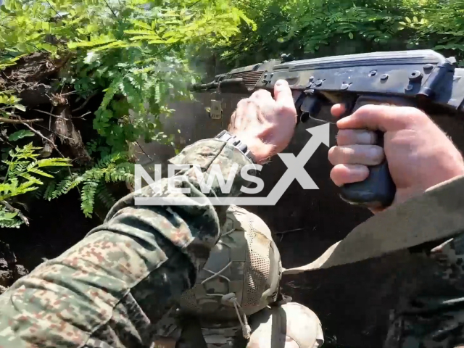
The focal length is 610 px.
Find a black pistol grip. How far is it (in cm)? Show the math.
Pixel: (378, 174)
Edges: (369, 207), (382, 97)
Apparent size = √((382 - 369)² + (207 - 97)²) = 111 px
Actual size ≈ 10.5 cm
Distance from the camera = focal length × actual size / apparent size = 610 × 10.5 / 111 = 57.7 cm
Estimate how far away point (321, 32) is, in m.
0.83
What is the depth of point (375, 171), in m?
0.57
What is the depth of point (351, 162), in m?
0.59
